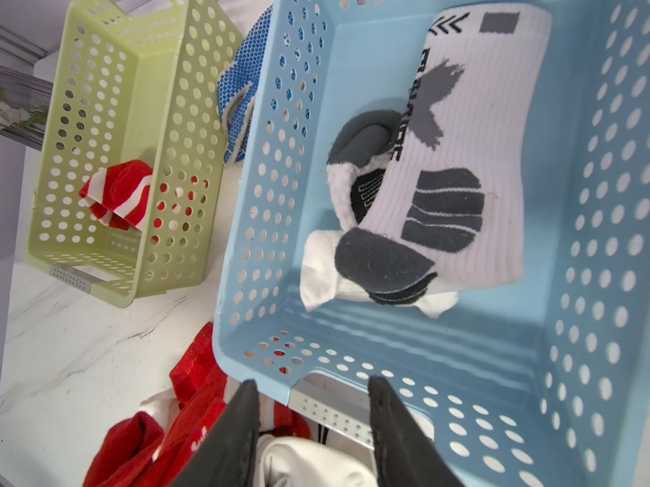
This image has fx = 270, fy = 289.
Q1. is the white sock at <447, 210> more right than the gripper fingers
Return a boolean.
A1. true

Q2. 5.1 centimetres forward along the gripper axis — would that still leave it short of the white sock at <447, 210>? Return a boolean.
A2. true

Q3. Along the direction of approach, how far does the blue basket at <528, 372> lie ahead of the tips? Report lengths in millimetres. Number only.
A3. 65

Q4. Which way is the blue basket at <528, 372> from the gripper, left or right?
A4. right

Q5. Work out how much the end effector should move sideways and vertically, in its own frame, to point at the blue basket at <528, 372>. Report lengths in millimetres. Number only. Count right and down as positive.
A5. (145, 70)

